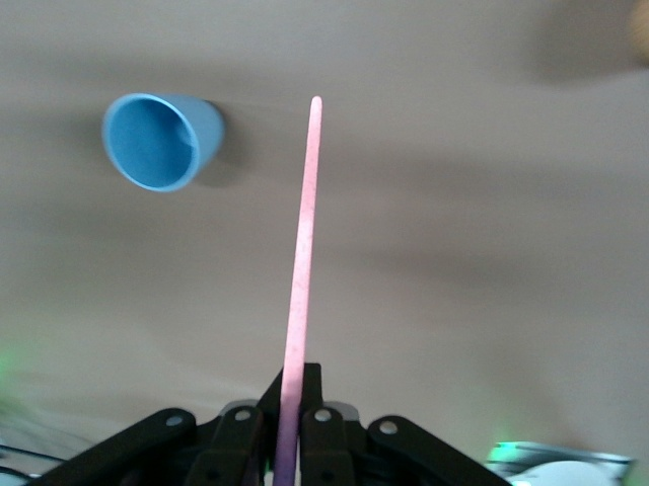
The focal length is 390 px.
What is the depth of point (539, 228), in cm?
43.1
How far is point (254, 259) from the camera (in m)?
0.480
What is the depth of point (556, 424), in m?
0.556
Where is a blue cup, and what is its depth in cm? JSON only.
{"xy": [160, 137], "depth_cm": 38.3}
